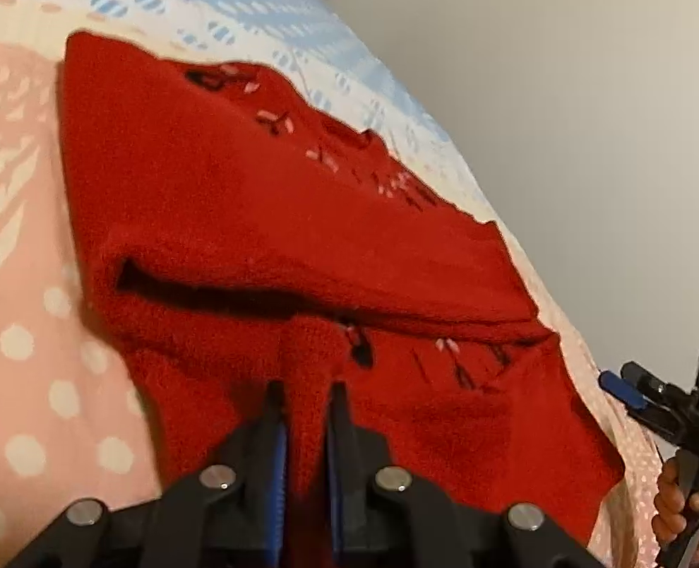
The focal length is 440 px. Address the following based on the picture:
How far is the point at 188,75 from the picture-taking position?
229 millimetres

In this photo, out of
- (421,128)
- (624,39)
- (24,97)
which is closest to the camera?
(24,97)

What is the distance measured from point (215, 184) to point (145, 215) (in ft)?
0.112

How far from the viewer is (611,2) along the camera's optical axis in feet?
4.142

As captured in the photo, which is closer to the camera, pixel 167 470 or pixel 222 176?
pixel 167 470

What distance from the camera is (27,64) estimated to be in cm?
14.6

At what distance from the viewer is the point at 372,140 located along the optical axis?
38.6 cm

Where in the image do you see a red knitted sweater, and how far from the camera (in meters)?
(293,227), 0.169 meters

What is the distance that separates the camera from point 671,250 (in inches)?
46.17

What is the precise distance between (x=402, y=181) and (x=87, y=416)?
1.125 ft

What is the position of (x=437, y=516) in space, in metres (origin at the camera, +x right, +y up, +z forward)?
(0.017, -0.042, 0.070)

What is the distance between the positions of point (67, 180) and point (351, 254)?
0.123m

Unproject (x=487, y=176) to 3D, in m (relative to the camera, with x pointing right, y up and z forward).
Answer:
(0.563, 0.428, 1.663)

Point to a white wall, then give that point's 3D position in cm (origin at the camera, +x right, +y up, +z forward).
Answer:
(639, 85), at (109.6, 72.1, 122.8)

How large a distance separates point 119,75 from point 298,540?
19.0cm

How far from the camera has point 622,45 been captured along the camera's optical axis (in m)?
1.257

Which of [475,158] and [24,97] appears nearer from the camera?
[24,97]

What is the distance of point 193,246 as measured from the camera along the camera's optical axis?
4.82 inches

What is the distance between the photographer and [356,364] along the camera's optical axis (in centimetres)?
17.1
